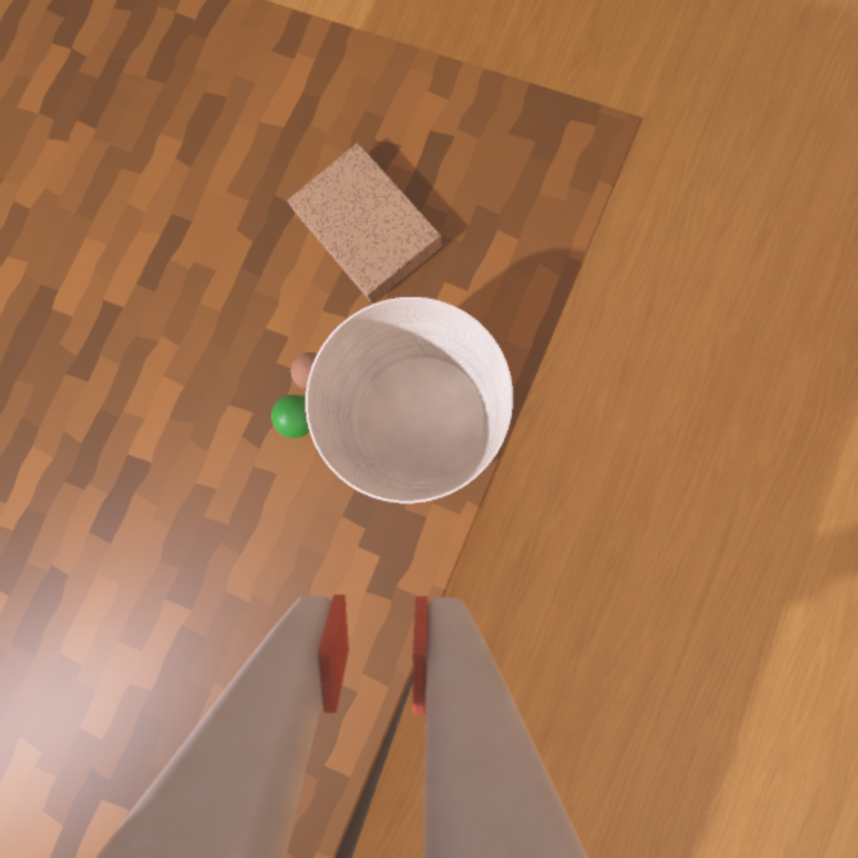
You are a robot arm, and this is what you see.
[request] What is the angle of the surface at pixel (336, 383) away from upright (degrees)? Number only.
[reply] 10
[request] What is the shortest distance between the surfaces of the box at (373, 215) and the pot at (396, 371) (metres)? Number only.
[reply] 0.05
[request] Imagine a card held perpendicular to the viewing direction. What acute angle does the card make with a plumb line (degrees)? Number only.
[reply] 81
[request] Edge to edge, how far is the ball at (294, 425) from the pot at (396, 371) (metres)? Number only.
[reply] 0.03
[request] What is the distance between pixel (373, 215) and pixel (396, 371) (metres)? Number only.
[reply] 0.13
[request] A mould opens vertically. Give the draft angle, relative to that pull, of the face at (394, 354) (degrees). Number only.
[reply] 15
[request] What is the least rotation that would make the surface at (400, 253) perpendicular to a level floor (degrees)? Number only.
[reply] 89
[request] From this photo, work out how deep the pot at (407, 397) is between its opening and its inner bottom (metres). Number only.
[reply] 0.09
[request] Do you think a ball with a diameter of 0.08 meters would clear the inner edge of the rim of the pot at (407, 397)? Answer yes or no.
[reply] yes
